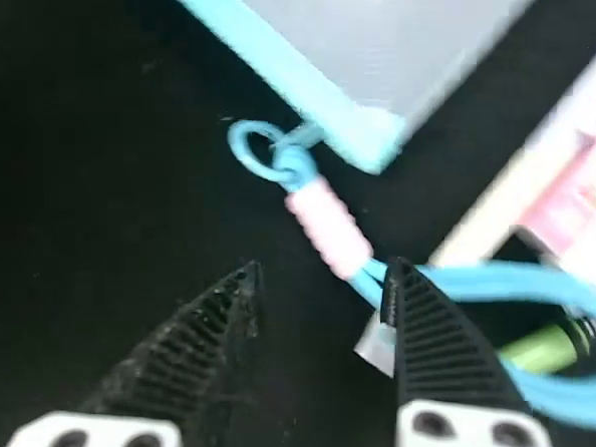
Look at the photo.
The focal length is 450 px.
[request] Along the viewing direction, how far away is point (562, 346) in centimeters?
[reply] 15.8 centimeters
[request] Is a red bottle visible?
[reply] nope
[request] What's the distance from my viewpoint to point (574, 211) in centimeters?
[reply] 15.2 centimeters
